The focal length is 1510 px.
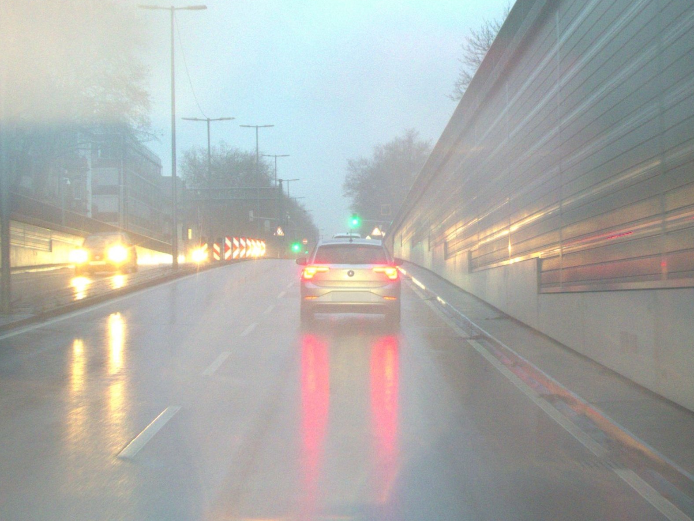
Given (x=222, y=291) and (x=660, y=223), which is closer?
(x=660, y=223)

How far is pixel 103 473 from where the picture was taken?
32.6ft

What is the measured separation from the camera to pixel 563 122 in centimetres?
1942

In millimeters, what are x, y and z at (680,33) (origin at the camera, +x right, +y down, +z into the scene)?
(2722, -1840, 12330)

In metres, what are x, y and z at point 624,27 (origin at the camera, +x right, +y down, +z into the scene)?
(2.77, -2.30, 15.02)

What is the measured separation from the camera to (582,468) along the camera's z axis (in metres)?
10.3

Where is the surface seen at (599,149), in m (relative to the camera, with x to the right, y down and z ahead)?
(2.77, -1.21, 16.53)

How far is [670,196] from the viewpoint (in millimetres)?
12666

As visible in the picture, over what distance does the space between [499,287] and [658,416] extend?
16.3 meters

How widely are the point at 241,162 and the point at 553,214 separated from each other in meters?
46.8

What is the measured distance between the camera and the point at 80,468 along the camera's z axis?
10.2m

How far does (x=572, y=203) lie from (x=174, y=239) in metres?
46.9

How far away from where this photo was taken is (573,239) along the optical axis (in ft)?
61.5

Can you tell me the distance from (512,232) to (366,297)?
3.50 meters

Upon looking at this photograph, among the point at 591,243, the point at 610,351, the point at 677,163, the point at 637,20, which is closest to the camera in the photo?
the point at 677,163

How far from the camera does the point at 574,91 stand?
18.5m

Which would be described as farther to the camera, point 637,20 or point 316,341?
point 316,341

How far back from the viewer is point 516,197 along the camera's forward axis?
25390 mm

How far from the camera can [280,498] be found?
29.9 feet

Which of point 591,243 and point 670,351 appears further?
point 591,243

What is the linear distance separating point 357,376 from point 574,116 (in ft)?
23.9

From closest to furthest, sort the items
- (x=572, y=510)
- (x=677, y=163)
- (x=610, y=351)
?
(x=572, y=510), (x=677, y=163), (x=610, y=351)

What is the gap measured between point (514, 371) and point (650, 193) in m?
4.27
